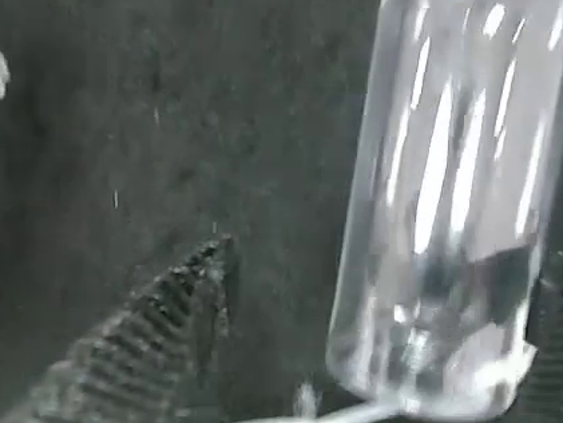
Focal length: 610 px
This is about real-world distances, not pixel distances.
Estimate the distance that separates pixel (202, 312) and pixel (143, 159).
I get 5.6cm.
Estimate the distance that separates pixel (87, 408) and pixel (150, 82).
I get 8.5cm.
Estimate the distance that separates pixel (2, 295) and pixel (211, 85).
I get 7.6cm.
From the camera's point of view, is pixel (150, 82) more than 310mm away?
no
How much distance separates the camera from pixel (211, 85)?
Maybe 14.7cm.
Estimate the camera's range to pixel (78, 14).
14.6cm.
